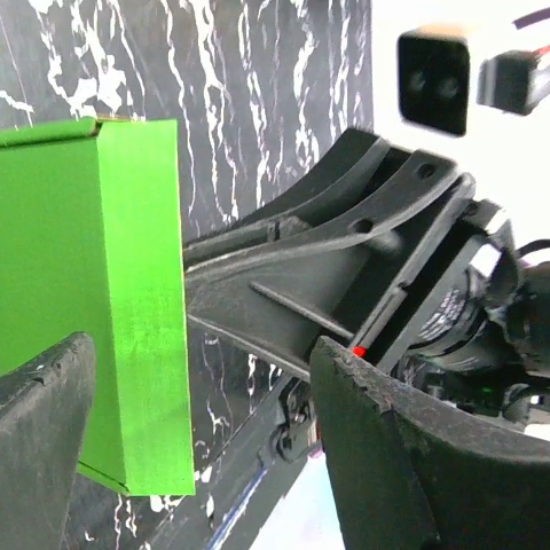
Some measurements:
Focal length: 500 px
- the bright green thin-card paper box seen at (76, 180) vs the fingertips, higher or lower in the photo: higher
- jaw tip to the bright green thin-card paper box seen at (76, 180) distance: 6 cm
